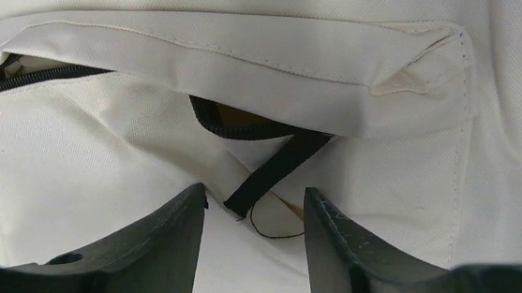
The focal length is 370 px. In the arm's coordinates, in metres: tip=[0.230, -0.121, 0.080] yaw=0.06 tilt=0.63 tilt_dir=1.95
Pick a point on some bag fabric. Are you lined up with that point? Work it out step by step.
Bag fabric: pixel (387, 39)
Where the gripper would land if lowered vertically: (256, 192)
Gap right in the image ≈ 0.048 m
Gap up in the image ≈ 0.061 m
Image right, in the arm's axes = (cos(yaw), sin(yaw)) = (cos(0.06), sin(0.06)) = (0.998, 0.060)
Image up, in the arm's axes = (-sin(yaw), cos(yaw)) = (-0.060, 0.998)
Move = gap right · image right + gap up · image up = 0.048 · (0.998, 0.060) + 0.061 · (-0.060, 0.998) = (0.044, 0.064) m
New position = tip + move = (0.230, -0.121) + (0.044, 0.064) = (0.274, -0.057) m
Distance to move = √(0.044² + 0.064²) = 0.078 m
Lined up (within 0.02 m)? 0.078 ≥ 0.02, so no
